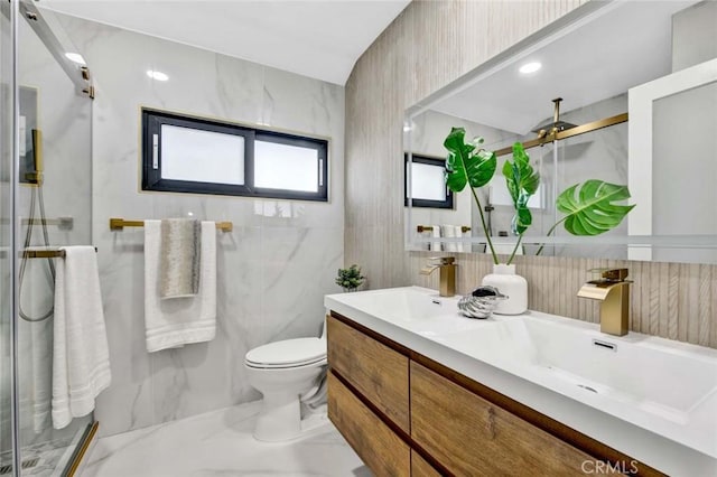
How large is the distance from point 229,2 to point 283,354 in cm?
189

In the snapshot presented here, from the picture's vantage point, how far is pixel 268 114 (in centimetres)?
209

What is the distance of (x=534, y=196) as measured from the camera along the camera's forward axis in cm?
106

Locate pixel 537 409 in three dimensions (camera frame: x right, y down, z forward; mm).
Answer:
(305, 292, 529)

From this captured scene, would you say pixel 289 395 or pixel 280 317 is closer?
pixel 289 395

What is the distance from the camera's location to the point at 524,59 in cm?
108

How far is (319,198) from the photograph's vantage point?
2289 mm

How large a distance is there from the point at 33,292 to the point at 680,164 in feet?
6.64

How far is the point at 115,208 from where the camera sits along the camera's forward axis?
1708 mm

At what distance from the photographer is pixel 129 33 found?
1731 millimetres

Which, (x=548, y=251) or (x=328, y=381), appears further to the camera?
(x=328, y=381)

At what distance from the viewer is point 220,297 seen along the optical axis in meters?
1.95

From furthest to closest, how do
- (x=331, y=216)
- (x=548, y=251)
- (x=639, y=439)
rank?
1. (x=331, y=216)
2. (x=548, y=251)
3. (x=639, y=439)

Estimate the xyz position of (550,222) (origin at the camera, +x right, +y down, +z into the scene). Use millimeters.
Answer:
(627, -53, 1011)

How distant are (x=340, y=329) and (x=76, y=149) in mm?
1526

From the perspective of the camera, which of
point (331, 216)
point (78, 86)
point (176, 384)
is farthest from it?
point (331, 216)

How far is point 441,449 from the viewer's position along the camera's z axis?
0.72m

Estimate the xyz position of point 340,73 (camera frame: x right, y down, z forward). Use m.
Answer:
(-0.13, -1.17, 2.20)

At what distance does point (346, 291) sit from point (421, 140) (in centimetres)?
110

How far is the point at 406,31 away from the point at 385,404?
1767 mm

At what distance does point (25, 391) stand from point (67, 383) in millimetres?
202

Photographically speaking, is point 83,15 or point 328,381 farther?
point 83,15

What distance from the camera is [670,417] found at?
59cm
